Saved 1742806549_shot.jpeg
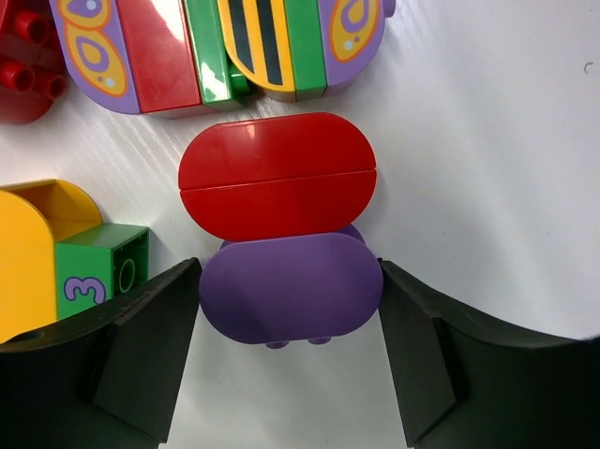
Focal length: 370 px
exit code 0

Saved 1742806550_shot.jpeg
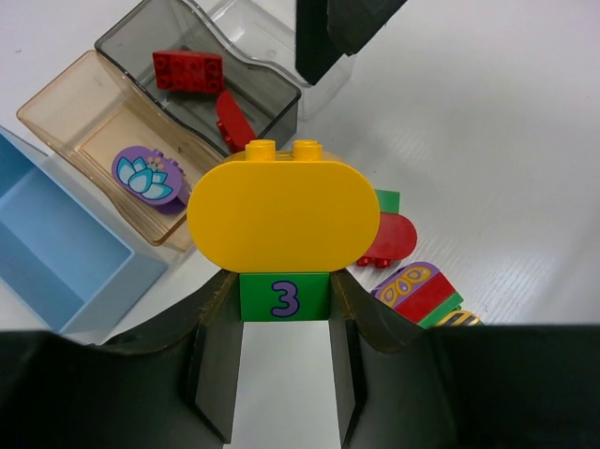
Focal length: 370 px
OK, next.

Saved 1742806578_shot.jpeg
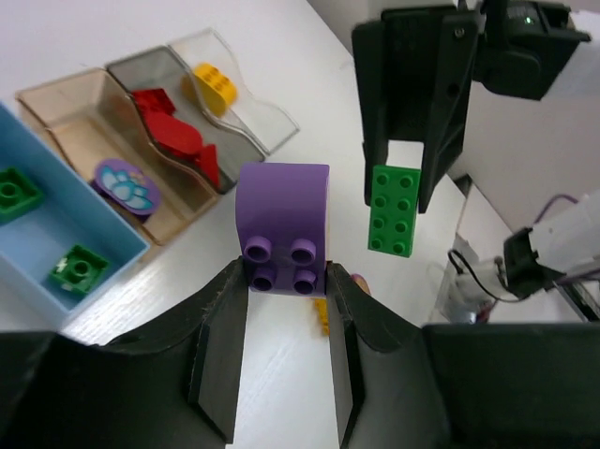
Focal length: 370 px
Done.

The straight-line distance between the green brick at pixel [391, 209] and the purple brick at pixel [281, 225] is 149 mm.
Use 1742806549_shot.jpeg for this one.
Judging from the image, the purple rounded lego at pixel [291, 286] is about 59 mm long.
